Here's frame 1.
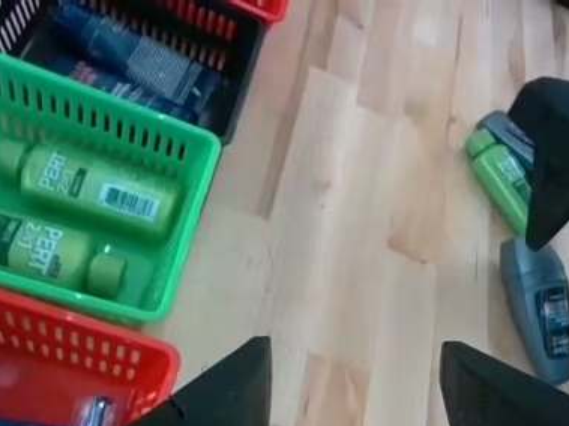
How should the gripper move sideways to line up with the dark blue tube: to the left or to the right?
left
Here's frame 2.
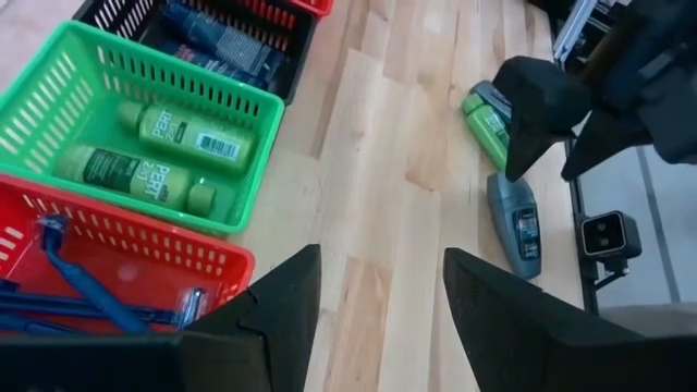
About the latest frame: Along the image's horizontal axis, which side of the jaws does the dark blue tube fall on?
left
